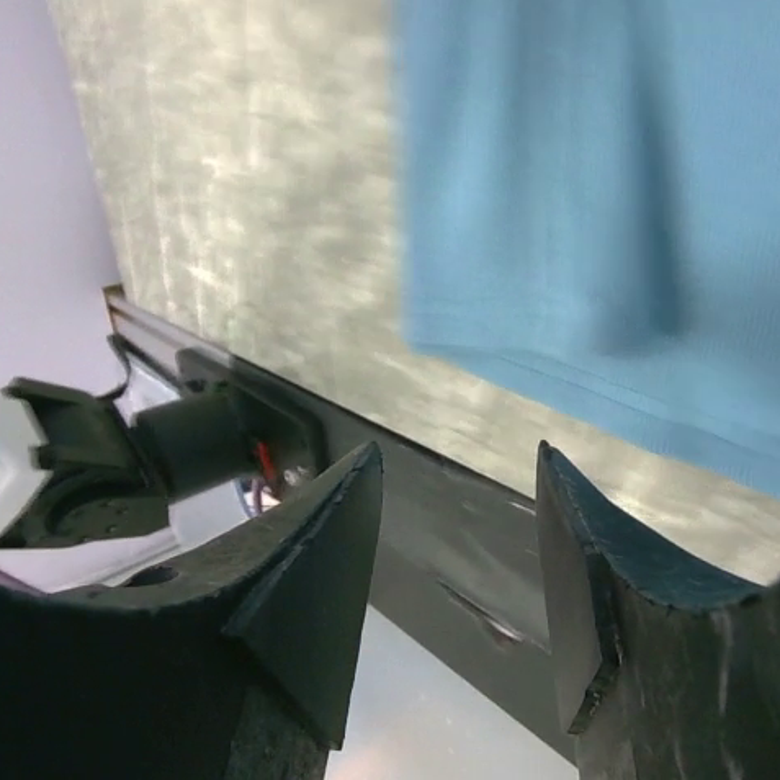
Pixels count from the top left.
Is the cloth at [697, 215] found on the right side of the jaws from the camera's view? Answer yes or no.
Yes.

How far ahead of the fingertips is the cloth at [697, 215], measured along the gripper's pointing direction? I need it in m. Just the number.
0.06

